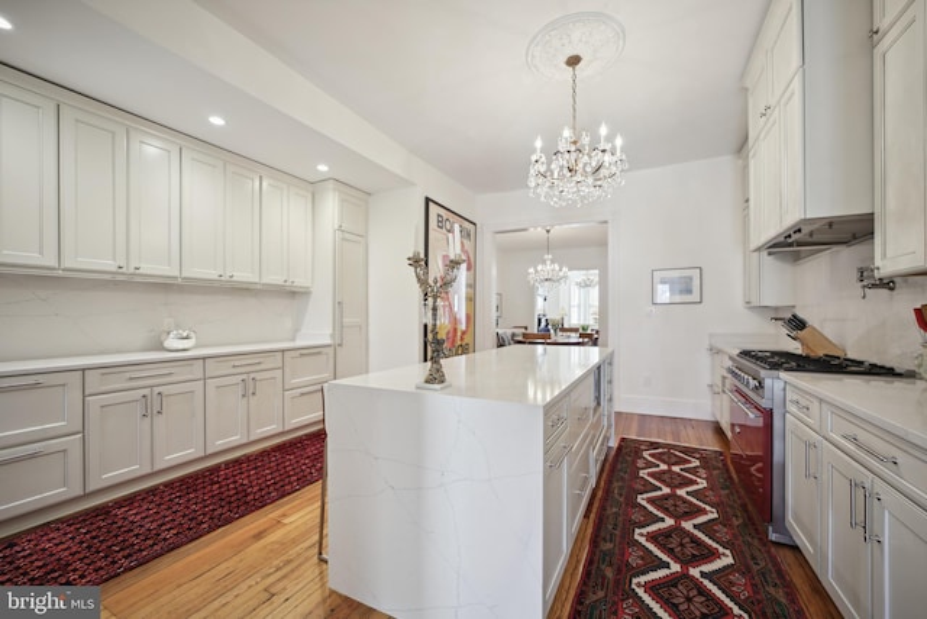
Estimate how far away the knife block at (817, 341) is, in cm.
248.6
